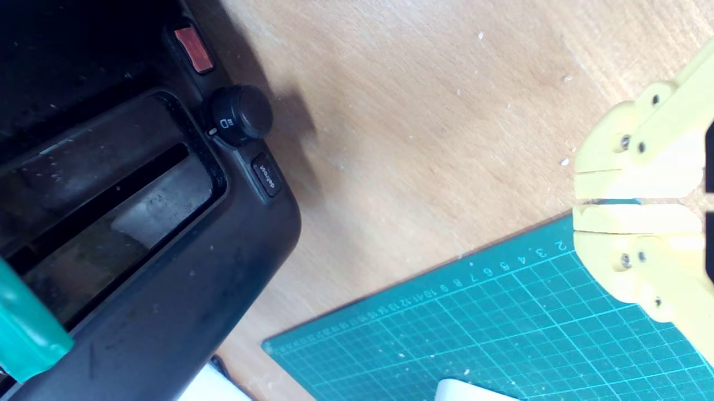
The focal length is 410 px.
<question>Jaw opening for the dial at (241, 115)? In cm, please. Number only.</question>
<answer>4.1</answer>
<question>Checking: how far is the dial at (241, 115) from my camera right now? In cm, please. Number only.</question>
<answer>25.3</answer>
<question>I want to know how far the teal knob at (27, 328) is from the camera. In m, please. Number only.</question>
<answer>0.139</answer>
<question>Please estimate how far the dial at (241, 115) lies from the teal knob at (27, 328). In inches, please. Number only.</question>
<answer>6.2</answer>
